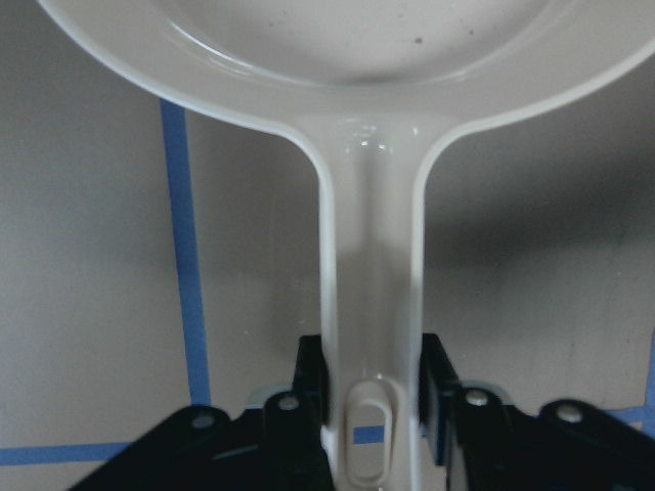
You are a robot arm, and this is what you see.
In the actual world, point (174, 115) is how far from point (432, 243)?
12.9 centimetres.

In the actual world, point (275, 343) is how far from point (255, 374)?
1.9 centimetres.

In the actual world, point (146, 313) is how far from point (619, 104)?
23.8 centimetres.

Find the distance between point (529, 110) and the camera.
13.9 centimetres.

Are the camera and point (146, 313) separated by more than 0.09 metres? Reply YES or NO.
YES.

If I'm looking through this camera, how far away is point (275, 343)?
23.0 centimetres.

